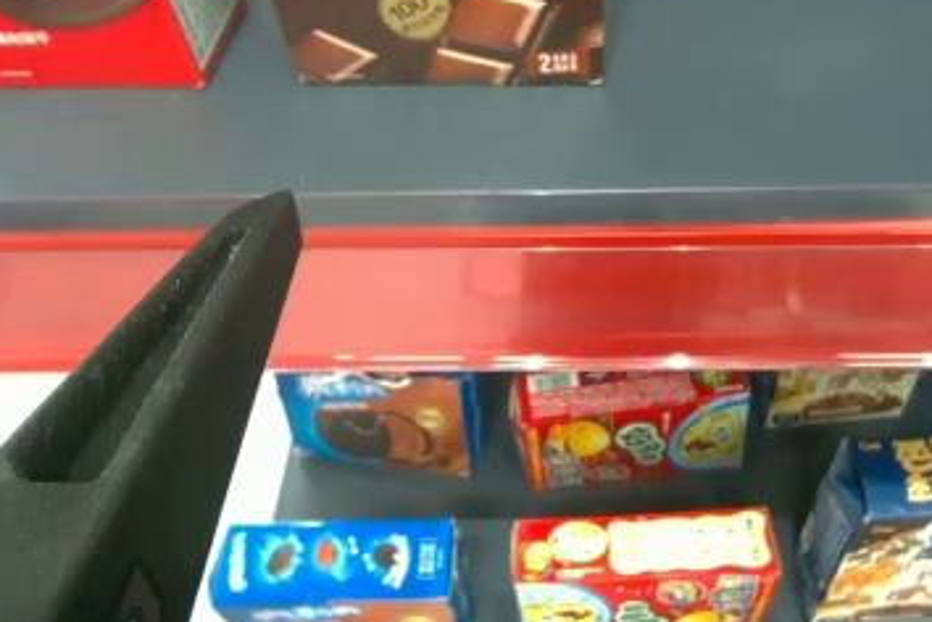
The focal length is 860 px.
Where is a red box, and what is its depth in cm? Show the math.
Location: (612, 428)
Edge pixels: (517, 429), (743, 429)
Size in pixels = 743 - 517 = 226 px
Real size: about 14.1 cm
Depth = focal length * real size / size in pixels = 860 * 14.1 / 226 = 53.7 cm
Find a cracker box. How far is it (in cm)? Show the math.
Location: (672, 570)
Edge pixels: (514, 581), (780, 568)
Size in pixels = sqrt((780 - 514)^2 + (581 - 568)^2) = 266 px
Real size: about 14.1 cm
Depth = focal length * real size / size in pixels = 860 * 14.1 / 266 = 45.6 cm
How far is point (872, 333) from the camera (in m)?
0.22
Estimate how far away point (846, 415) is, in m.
0.58
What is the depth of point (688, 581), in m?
0.46
